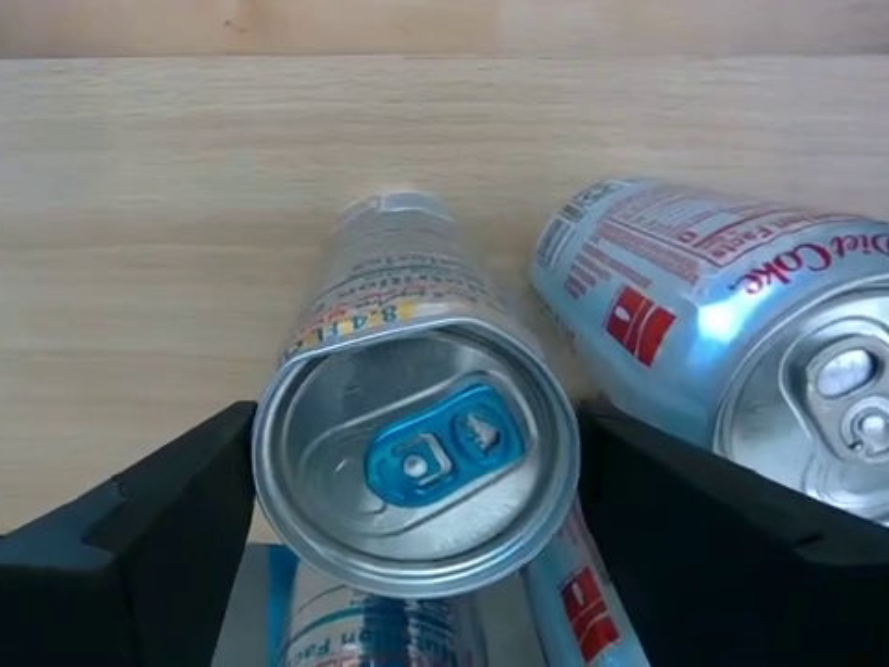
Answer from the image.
Working leftmost-first in the camera view, which should be grasped before the other, the silver can at column 417, row 443 or the Diet Coke can at column 578, row 612?
The silver can

If a cloth is pulled across the picture starting from the right edge, which gets covered first: the silver can at column 417, row 443 or the Diet Coke can at column 578, row 612?
The Diet Coke can

